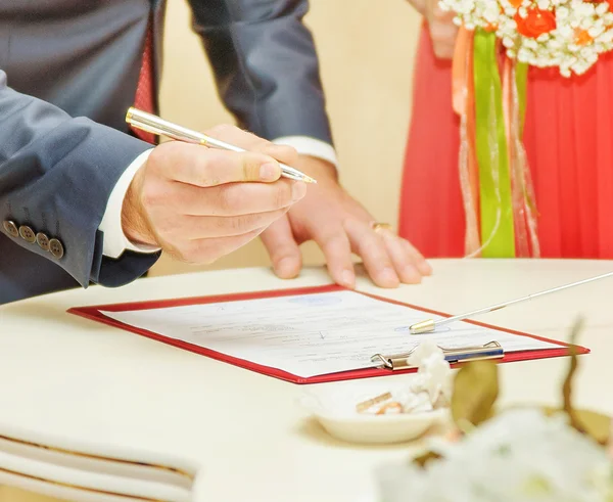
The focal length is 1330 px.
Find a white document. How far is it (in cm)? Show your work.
Pixel: (310, 332)
Endpoints: (101, 312), (555, 345)
Size in the image = √((555 − 101)² + (345 − 312)²) = 455 px
Real size ≈ 33.2 cm
Depth = focal length × real size / size in the image = 1330 × 33.2 / 455 = 97.0 cm
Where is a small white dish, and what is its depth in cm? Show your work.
Pixel: (364, 423)
Endpoints: (300, 402), (443, 422)
Size in the image = √((443 − 300)² + (422 − 402)²) = 144 px
Real size ≈ 7.9 cm
Depth = focal length × real size / size in the image = 1330 × 7.9 / 144 = 73.0 cm
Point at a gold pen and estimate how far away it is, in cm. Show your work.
Pixel: (195, 138)
Endpoints: (126, 113), (316, 181)
Size in the image = √((316 − 126)² + (181 − 113)²) = 202 px
Real size ≈ 14.3 cm
Depth = focal length × real size / size in the image = 1330 × 14.3 / 202 = 94.2 cm
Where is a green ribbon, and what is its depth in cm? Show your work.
Pixel: (491, 150)
Endpoints: (481, 30), (500, 257)
Size in the image = √((500 − 481)² + (257 − 30)²) = 228 px
Real size ≈ 22.0 cm
Depth = focal length × real size / size in the image = 1330 × 22.0 / 228 = 128.3 cm
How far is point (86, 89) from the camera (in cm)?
131.8
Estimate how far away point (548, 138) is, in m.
1.359
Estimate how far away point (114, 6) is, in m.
1.334
